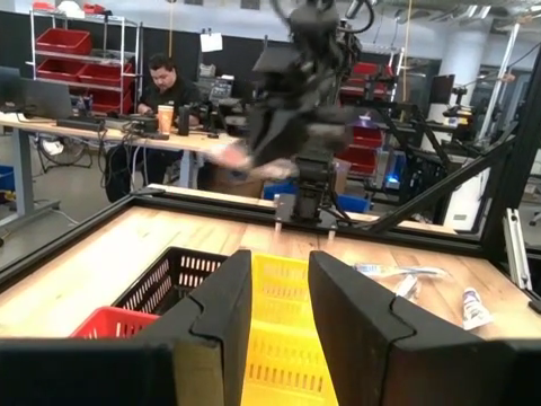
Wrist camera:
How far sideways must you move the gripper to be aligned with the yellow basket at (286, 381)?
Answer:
Roughly 24 millimeters to the right.
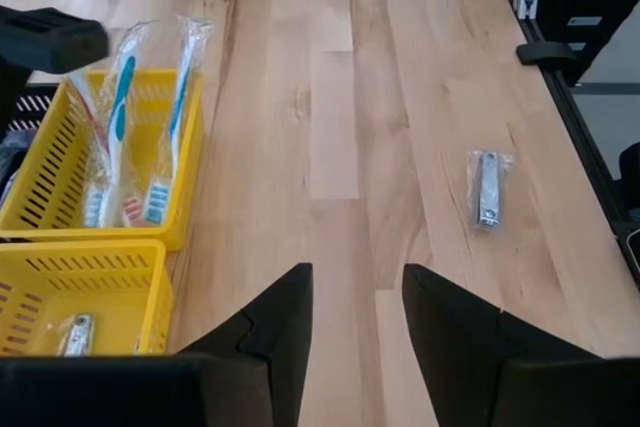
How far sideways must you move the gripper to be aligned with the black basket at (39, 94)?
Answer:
Roughly 246 millimeters to the left.
